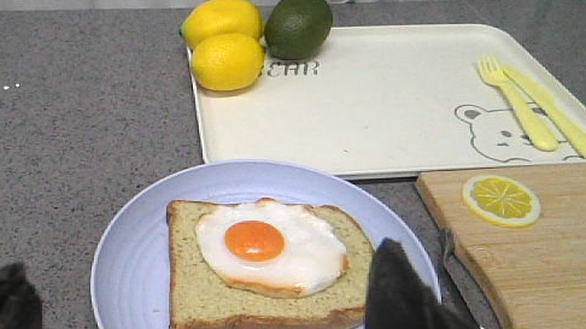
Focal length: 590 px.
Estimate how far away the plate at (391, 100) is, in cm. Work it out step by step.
Actual size: about 37.6 cm
Edge pixels: (195, 109), (569, 93)
Apparent size = sqrt((569 - 195)^2 + (109 - 93)^2) = 374 px
Distance from the camera = focal length * actual size / apparent size = 590 * 37.6 / 374 = 59.3 cm
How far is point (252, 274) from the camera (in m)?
0.381
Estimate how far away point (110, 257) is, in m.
0.401
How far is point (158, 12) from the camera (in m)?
0.748
